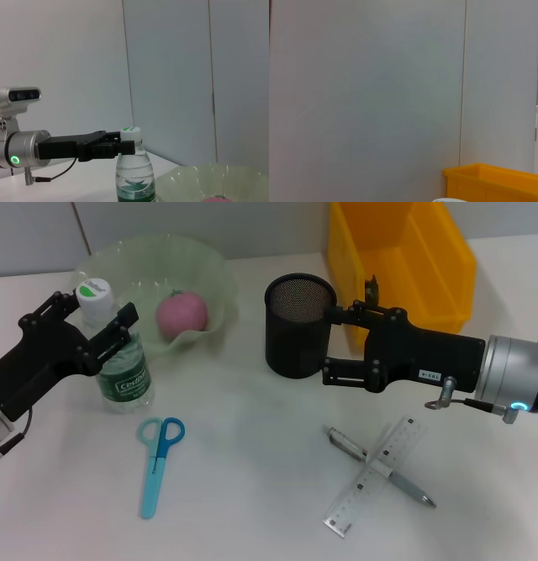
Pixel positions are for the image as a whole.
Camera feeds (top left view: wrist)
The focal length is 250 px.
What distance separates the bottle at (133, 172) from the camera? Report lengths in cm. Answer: Roughly 36cm.
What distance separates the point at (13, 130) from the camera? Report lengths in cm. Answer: Roughly 41cm.
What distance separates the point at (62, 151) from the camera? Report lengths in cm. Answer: Roughly 38cm.
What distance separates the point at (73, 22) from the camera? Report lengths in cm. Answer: Roughly 78cm.
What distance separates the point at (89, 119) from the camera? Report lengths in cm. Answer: Roughly 83cm.
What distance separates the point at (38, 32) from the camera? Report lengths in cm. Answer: Roughly 74cm.
